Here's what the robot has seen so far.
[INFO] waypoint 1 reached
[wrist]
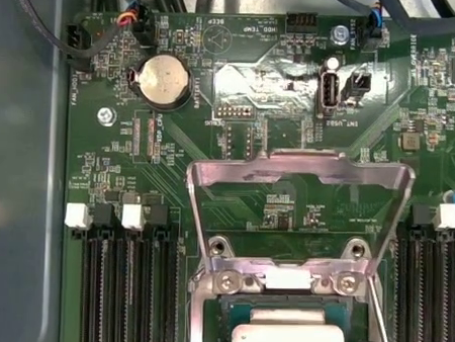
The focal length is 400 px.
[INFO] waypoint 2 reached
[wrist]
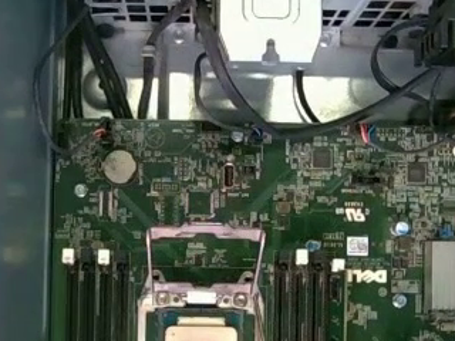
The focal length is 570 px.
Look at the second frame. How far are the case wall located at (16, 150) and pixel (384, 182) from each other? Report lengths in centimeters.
approximately 22 cm

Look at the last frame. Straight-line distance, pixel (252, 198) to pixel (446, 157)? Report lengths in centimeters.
approximately 12 cm

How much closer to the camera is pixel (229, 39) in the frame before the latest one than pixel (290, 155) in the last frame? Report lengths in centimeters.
18 cm

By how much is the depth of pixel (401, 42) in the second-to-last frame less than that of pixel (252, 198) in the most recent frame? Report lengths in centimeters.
18 cm

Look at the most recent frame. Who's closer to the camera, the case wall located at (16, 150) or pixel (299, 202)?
the case wall located at (16, 150)

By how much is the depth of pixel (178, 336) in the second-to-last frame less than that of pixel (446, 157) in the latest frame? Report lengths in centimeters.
20 cm

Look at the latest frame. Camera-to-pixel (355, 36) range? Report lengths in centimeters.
approximately 39 cm

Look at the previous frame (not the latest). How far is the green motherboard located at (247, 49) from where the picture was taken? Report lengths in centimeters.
approximately 17 cm

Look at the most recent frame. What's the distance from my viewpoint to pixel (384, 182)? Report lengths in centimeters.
approximately 36 cm

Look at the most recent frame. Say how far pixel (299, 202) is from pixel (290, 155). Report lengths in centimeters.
approximately 3 cm

